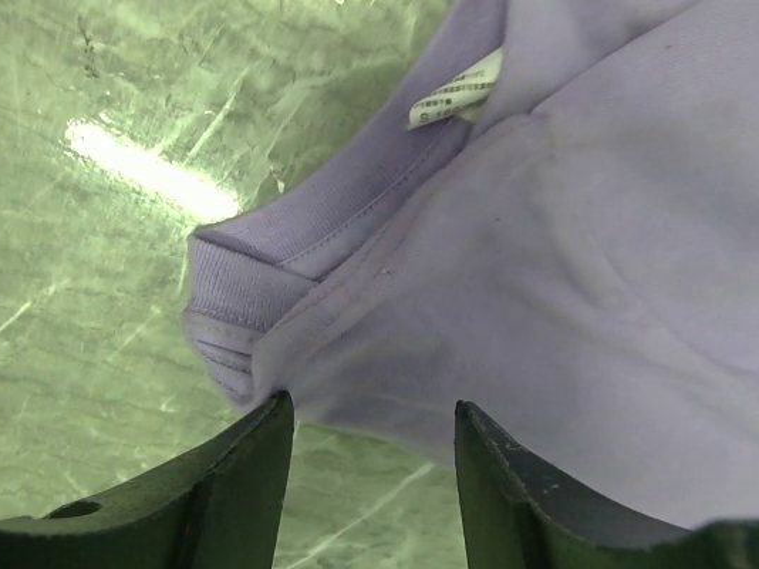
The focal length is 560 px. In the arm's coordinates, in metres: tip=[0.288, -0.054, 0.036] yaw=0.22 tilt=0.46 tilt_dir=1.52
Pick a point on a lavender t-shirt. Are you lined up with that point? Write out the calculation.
Lavender t-shirt: at (610, 262)
Spot straight below the gripper: (365, 368)
Error right in the picture ≈ 0.069 m
Error up in the picture ≈ 0.034 m
Picture right, in the arm's axes = (cos(yaw), sin(yaw)) = (cos(0.22), sin(0.22)) = (0.976, 0.218)
Picture up, in the arm's axes = (-sin(yaw), cos(yaw)) = (-0.218, 0.976)
Move = error right × picture right + error up × picture up = 0.069 × (0.976, 0.218) + 0.034 × (-0.218, 0.976) = (0.060, 0.048) m
New position = tip + move = (0.288, -0.054) + (0.060, 0.048) = (0.348, -0.006) m
Length of the move = √(0.060² + 0.048²) = 0.077 m
Lined up (within 0.02 m)? 0.077 ≥ 0.02, so no
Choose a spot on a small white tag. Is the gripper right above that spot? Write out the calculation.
Small white tag: at (461, 98)
Spot straight below the gripper: (365, 368)
Error right in the picture ≈ 0.023 m
Error up in the picture ≈ 0.077 m
Picture right, in the arm's axes = (cos(yaw), sin(yaw)) = (cos(0.22), sin(0.22)) = (0.976, 0.218)
Picture up, in the arm's axes = (-sin(yaw), cos(yaw)) = (-0.218, 0.976)
Move = error right × picture right + error up × picture up = 0.023 × (0.976, 0.218) + 0.077 × (-0.218, 0.976) = (0.006, 0.080) m
New position = tip + move = (0.288, -0.054) + (0.006, 0.080) = (0.294, 0.026) m
Length of the move = √(0.006² + 0.080²) = 0.080 m
Lined up (within 0.02 m)? 0.080 ≥ 0.02, so no
